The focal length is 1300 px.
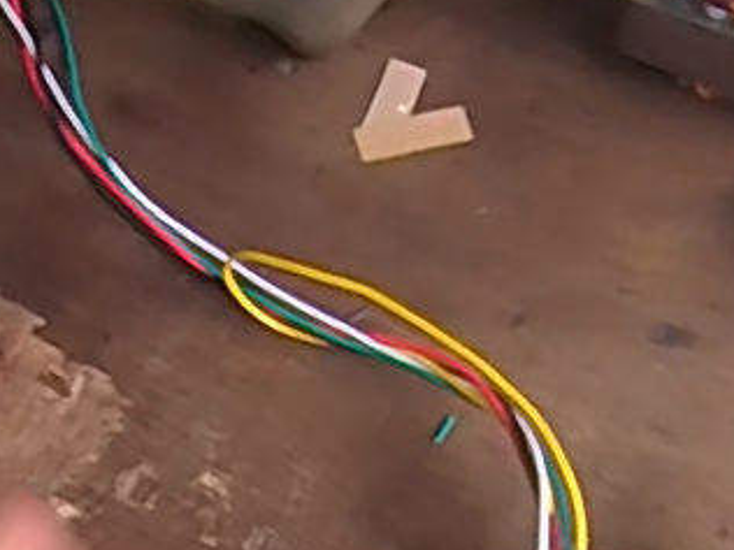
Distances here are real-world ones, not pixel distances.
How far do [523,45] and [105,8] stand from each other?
14.6cm

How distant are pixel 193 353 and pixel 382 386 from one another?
0.057 meters

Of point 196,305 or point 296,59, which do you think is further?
point 296,59

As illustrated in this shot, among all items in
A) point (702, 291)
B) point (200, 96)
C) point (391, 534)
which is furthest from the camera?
point (200, 96)

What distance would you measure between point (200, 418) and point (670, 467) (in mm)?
134

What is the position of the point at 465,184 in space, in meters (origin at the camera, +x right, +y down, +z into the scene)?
(0.032, -0.029, 0.419)

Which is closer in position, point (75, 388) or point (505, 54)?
point (75, 388)

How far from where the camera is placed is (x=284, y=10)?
42.9 cm

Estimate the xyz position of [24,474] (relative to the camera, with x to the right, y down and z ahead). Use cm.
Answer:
(-9.6, 5.6, 36.6)

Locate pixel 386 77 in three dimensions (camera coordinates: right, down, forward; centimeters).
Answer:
(0.7, -6.7, 44.0)

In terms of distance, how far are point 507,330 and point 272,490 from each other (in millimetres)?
85

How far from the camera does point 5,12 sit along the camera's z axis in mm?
448

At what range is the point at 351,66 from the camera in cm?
44.4

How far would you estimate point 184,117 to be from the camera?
43.5cm

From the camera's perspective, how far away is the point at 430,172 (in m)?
0.423

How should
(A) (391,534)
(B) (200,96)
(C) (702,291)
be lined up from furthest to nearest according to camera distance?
(B) (200,96)
(C) (702,291)
(A) (391,534)

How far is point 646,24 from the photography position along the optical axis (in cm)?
41.6

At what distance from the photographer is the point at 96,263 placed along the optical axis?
40.2 centimetres

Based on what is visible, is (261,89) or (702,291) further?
(261,89)

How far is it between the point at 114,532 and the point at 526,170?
172mm

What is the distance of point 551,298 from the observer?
0.398 m

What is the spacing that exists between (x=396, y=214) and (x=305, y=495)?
9.8cm

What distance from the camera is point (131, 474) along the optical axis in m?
0.367
